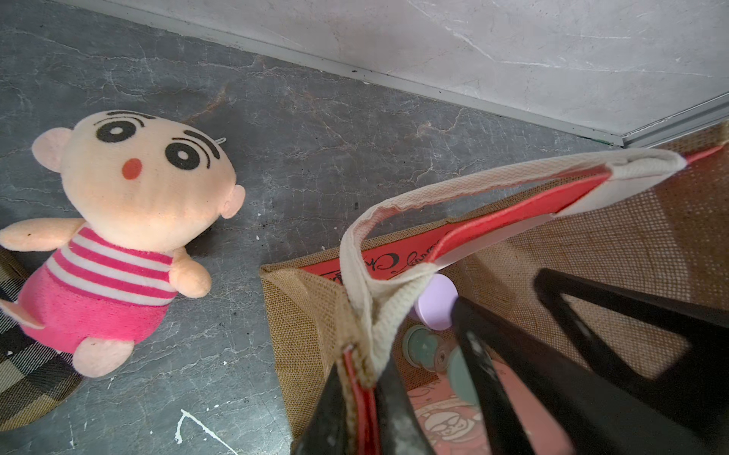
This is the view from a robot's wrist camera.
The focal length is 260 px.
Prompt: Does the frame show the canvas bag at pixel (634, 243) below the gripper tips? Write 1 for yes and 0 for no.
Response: 0.

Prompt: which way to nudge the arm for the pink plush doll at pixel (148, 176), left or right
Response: Aligning the TCP with the pink plush doll at pixel (148, 176) requires a shift to the left.

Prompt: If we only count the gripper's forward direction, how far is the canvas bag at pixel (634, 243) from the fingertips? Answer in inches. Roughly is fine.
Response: Counting only the direction the gripper points, the canvas bag at pixel (634, 243) is ahead of the jaw tips by 3 inches.

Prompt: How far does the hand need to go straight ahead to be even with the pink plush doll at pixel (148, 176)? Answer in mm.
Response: The gripper's remaining advance to be level with the pink plush doll at pixel (148, 176) is 111 millimetres.

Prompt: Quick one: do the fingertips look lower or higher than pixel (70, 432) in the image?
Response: In the image, the fingertips appear higher than pixel (70, 432).

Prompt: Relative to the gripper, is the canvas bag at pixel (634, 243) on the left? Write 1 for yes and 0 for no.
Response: 0

